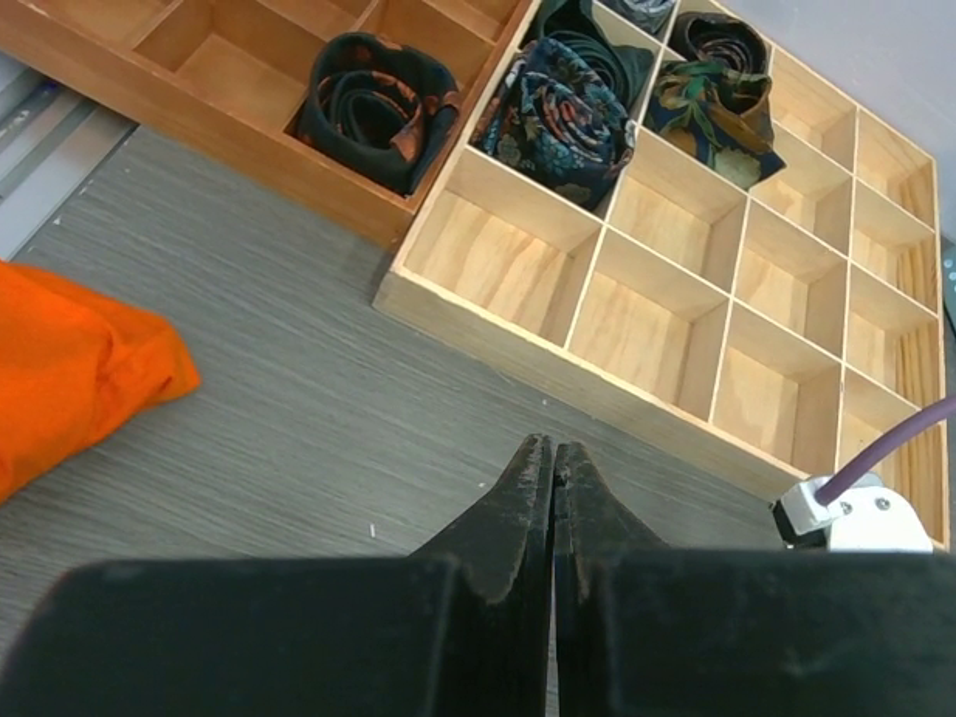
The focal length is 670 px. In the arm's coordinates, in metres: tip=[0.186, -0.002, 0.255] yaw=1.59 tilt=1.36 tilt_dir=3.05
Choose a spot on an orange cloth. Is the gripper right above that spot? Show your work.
Orange cloth: pixel (39, 360)
Spot straight below the gripper: (349, 599)
Error right in the picture ~ -0.152 m
Error up in the picture ~ 0.085 m
Picture right, in the arm's axes = (cos(yaw), sin(yaw)) = (cos(1.59), sin(1.59)) = (-0.019, 1.000)
Picture up, in the arm's axes = (-sin(yaw), cos(yaw)) = (-1.000, -0.019)
Move = error right * picture right + error up * picture up = -0.152 * (-0.019, 1.000) + 0.085 * (-1.000, -0.019) = (-0.082, -0.154) m
Goal = tip + move = (0.186, -0.002) + (-0.082, -0.154) = (0.104, -0.156) m
Length of the move = sqrt((-0.082)**2 + (-0.154)**2) = 0.174 m
Lined up (within 0.02 m)? 0.174 >= 0.02, so no
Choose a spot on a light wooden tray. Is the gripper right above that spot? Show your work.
Light wooden tray: pixel (715, 310)
Spot straight below the gripper: (349, 599)
Error right in the picture ~ 0.227 m
Error up in the picture ~ 0.213 m
Picture right, in the arm's axes = (cos(yaw), sin(yaw)) = (cos(1.59), sin(1.59)) = (-0.019, 1.000)
Picture up, in the arm's axes = (-sin(yaw), cos(yaw)) = (-1.000, -0.019)
Move = error right * picture right + error up * picture up = 0.227 * (-0.019, 1.000) + 0.213 * (-1.000, -0.019) = (-0.217, 0.223) m
Goal = tip + move = (0.186, -0.002) + (-0.217, 0.223) = (-0.031, 0.221) m
Length of the move = sqrt((-0.217)**2 + 0.223**2) = 0.311 m
Lined up (within 0.02 m)? 0.311 >= 0.02, so no
